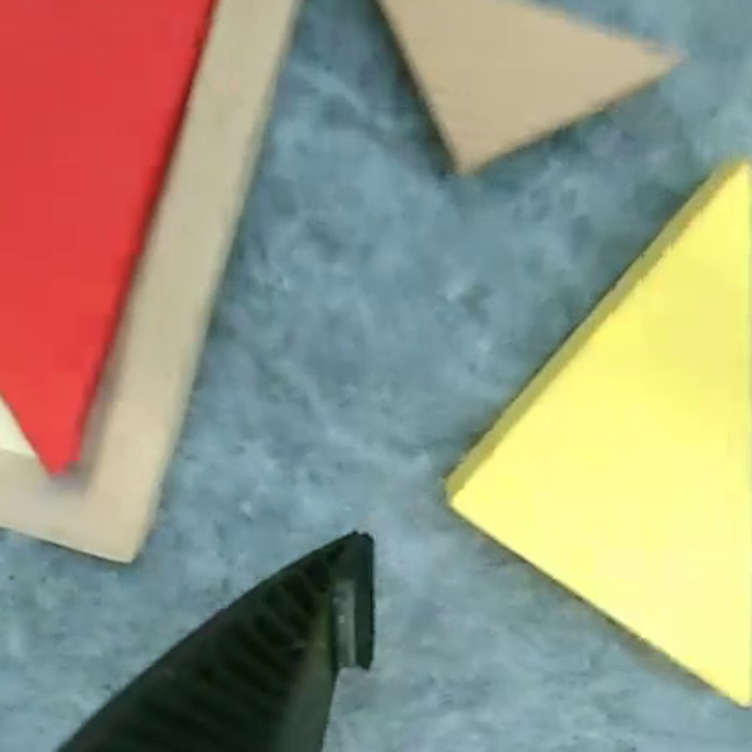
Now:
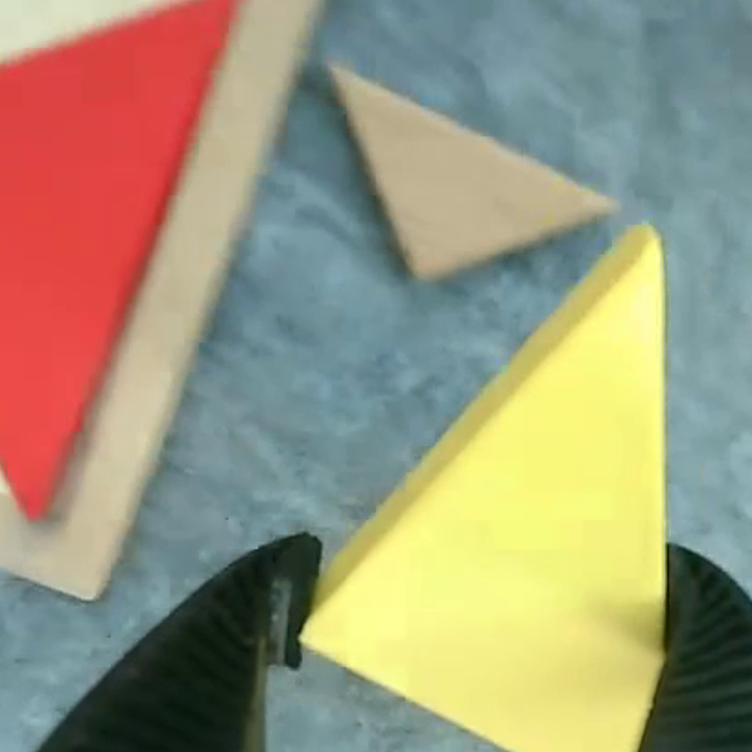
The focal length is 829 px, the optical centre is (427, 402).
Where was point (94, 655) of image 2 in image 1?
[138, 625]
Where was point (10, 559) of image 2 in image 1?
[38, 523]
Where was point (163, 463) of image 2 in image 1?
[193, 407]
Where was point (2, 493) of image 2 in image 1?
[22, 454]
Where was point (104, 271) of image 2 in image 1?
[111, 185]
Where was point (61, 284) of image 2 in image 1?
[66, 204]
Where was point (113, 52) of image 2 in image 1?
out of view
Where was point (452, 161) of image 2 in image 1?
[493, 15]
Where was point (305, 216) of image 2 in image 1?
[328, 107]
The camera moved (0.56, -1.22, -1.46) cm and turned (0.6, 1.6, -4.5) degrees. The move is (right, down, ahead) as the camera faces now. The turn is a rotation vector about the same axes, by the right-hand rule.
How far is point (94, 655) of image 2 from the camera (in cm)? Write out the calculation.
Match in image 1: (138, 625)
Lens distortion: small
With the camera's turn undone = (138, 625) rotated by (-0.6, -1.6, 4.5) degrees = (94, 612)
Parallax in y = 612 − 655 = -43 px
Pixels from centre = 612 − 402 = 210 px
Depth = (focal length × move down − pixels from centre × move ahead) / parallax = (829 × (-1.22) − 210 × (-1.46)) / (-43) = (-1011.38 − (-306.6)) / (-43) = -704.78 / (-43) = 16.4 cm
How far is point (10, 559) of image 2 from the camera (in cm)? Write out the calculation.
Match in image 1: (38, 523)
Lens distortion: small
With the camera's turn undone = (38, 523) rotated by (-0.6, -1.6, 4.5) degrees = (0, 501)
Parallax in y = 501 − 559 = -58 px
Pixels from centre = 501 − 402 = 99 px
Depth = (focal length × move down − pixels from centre × move ahead) / parallax = (829 × (-1.22) − 99 × (-1.46)) / (-58) = (-1011.38 − (-144.54)) / (-58) = -866.84 / (-58) = 14.9 cm
